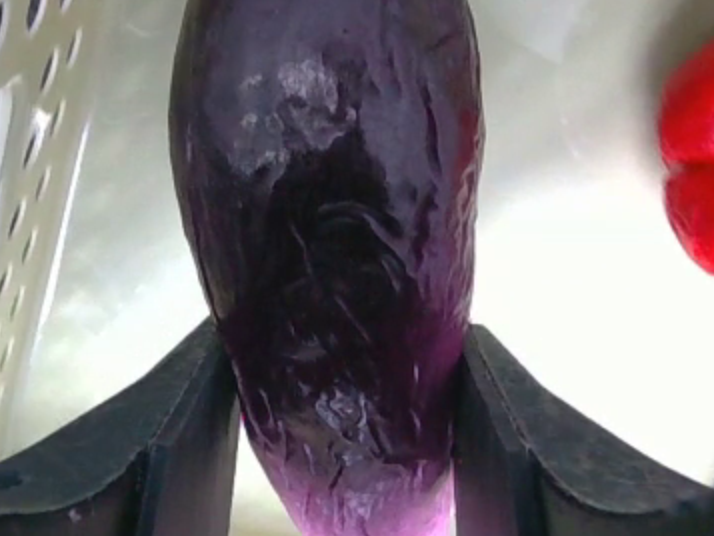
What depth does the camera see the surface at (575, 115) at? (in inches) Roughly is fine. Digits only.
7
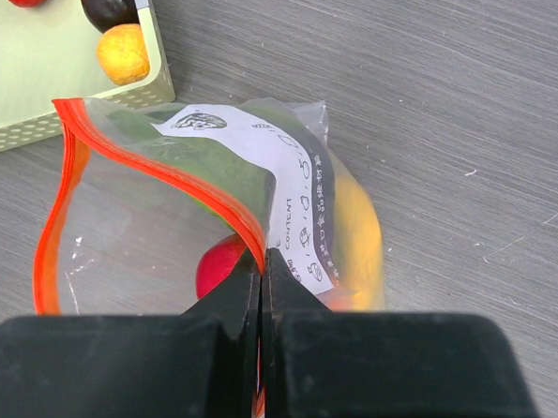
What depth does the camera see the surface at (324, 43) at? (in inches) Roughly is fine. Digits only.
15
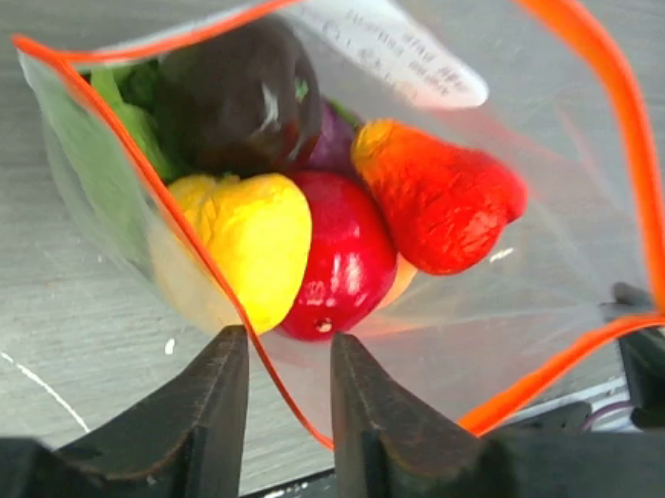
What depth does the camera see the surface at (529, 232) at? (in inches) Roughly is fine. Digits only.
22
